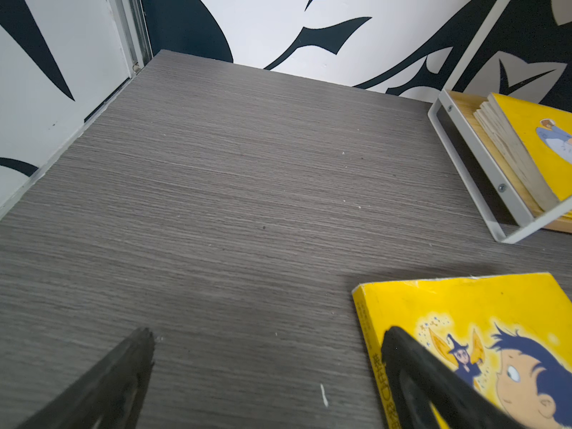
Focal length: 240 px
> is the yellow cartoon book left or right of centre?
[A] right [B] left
A
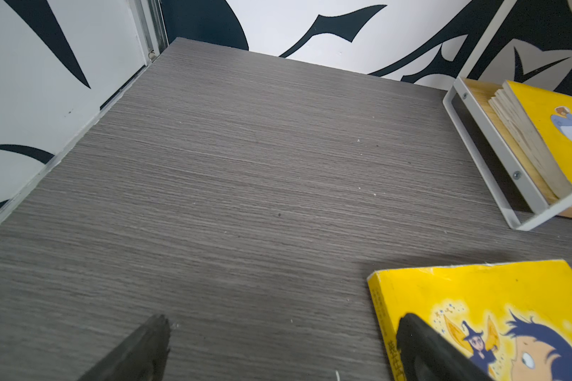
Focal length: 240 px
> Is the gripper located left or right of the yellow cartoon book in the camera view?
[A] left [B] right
A
